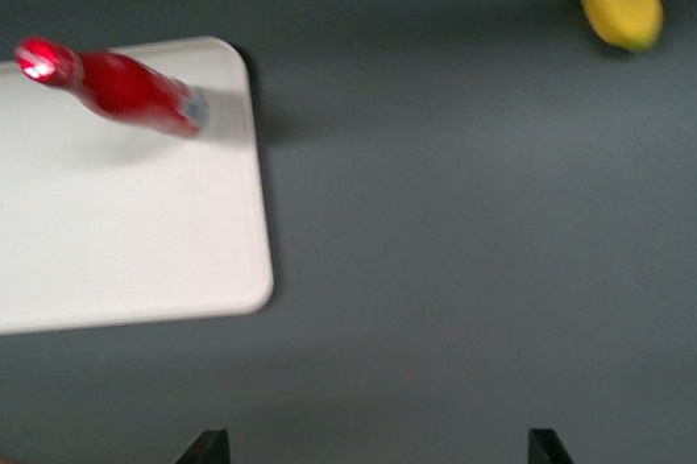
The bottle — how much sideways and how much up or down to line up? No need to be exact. Just 211 mm to the left and 158 mm up.
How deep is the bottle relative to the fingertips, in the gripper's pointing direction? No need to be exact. 245 mm.
